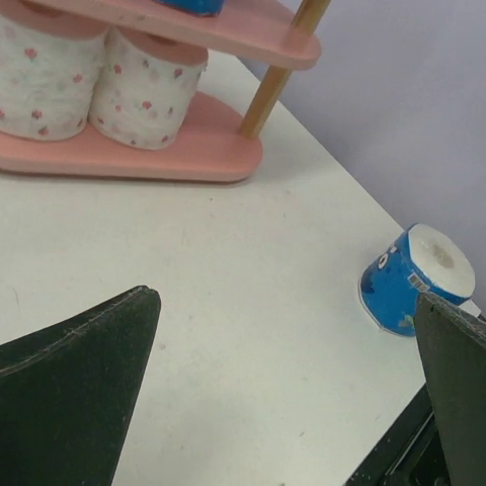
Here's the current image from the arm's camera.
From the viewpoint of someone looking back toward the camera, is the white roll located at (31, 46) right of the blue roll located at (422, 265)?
Yes.
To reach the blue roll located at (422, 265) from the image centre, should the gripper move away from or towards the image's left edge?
Away from.
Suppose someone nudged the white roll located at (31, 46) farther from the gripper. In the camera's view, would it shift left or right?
Left.
